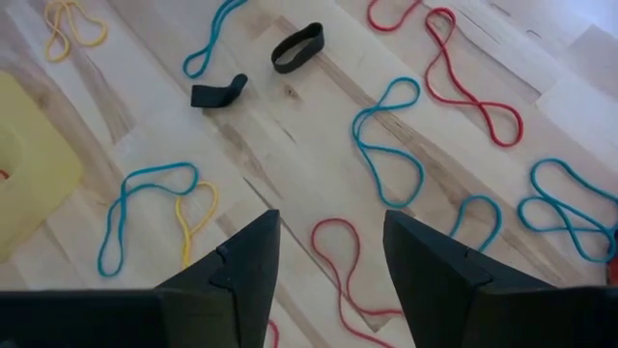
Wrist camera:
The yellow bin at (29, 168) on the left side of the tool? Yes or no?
Yes.
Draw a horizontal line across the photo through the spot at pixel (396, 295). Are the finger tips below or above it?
Above.
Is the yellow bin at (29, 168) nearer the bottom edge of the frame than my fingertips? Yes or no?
No.
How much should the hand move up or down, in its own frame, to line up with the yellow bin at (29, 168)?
Down by 3.2 centimeters.
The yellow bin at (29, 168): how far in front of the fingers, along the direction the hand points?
Around 14.9 centimeters.
